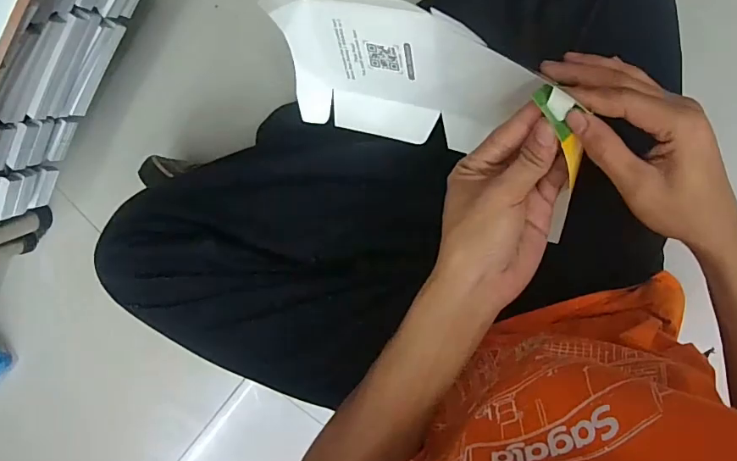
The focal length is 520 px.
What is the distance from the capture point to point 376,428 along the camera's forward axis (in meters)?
0.34

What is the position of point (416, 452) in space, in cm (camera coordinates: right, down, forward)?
(3.2, 16.0, 34.9)

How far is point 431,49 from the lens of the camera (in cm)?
39.8

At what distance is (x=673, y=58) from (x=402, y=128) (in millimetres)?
255

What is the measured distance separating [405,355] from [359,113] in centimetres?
25.0

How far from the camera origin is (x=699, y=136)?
23.6 centimetres

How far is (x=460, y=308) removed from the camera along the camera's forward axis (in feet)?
1.04

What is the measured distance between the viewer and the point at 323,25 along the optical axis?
1.369ft

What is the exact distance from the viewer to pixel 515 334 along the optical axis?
1.362ft

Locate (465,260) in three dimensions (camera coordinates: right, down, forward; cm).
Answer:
(5.8, 1.8, 30.7)

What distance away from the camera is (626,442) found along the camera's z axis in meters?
0.22

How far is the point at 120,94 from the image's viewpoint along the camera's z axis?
62.7cm

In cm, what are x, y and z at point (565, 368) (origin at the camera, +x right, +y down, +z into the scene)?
(11.6, 8.2, 28.5)

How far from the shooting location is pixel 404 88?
1.480 ft
